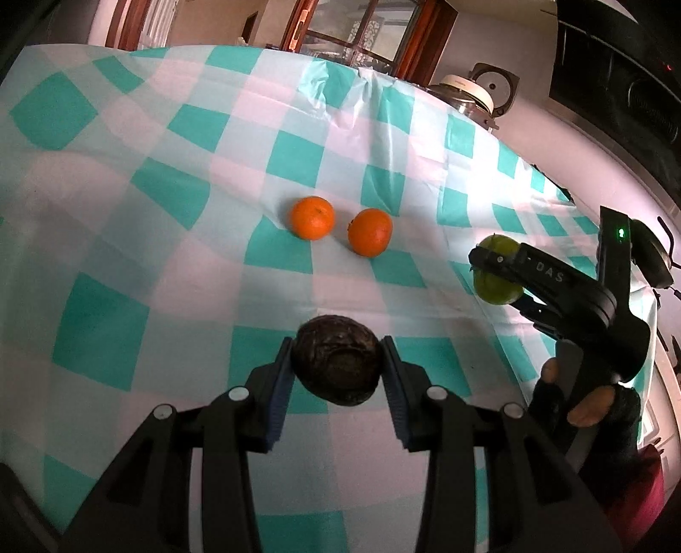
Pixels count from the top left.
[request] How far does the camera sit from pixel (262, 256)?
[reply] 20.3 cm
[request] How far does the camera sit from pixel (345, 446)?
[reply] 11.7 cm
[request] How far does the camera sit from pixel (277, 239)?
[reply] 22.5 cm
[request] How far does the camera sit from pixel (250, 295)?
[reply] 17.2 cm
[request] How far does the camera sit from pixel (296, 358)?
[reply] 10.4 cm
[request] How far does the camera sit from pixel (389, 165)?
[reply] 29.7 cm
